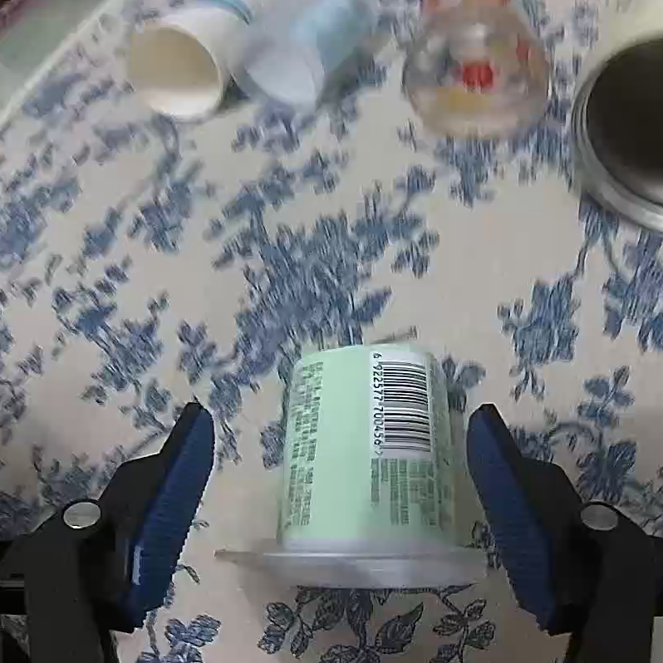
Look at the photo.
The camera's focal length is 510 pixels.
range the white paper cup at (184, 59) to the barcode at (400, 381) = 24.3 cm
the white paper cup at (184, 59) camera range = 27.5 cm
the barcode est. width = 1.5 cm
